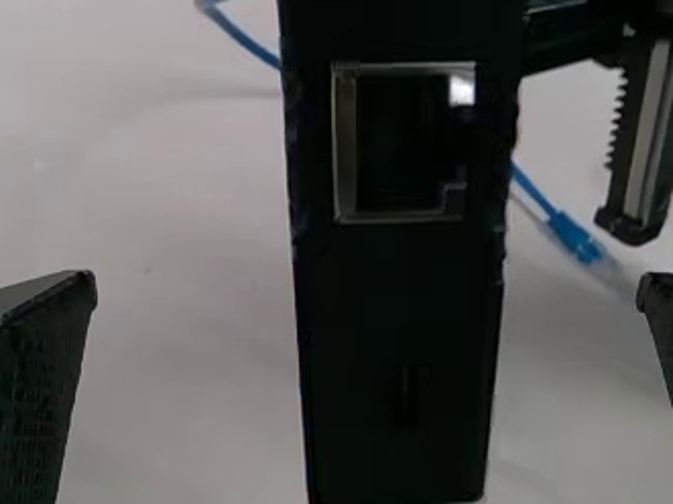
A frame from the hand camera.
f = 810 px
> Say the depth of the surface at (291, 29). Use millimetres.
82mm
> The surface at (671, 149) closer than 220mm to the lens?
yes
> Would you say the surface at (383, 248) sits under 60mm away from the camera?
no
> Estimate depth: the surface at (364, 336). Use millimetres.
96mm
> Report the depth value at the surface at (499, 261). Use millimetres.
94mm
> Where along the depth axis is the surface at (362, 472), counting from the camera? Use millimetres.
105mm
